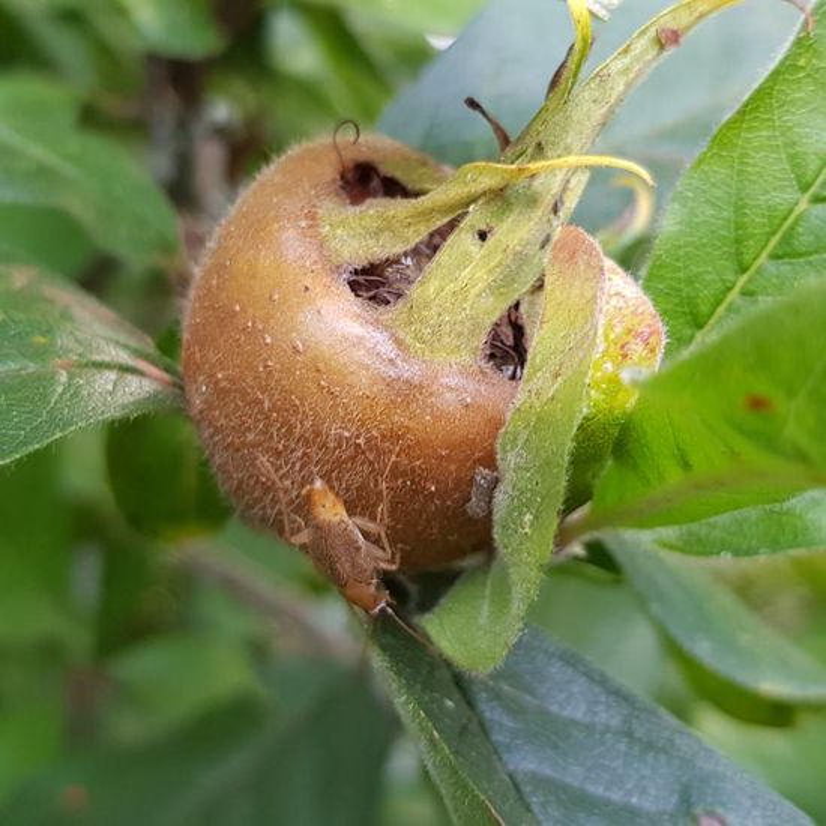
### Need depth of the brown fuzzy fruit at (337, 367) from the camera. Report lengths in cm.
12

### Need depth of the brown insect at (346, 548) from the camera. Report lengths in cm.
13

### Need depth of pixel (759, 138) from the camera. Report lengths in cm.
13

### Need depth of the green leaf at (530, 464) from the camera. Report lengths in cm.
12

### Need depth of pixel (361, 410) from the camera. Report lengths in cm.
12

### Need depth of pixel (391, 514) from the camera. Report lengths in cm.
13

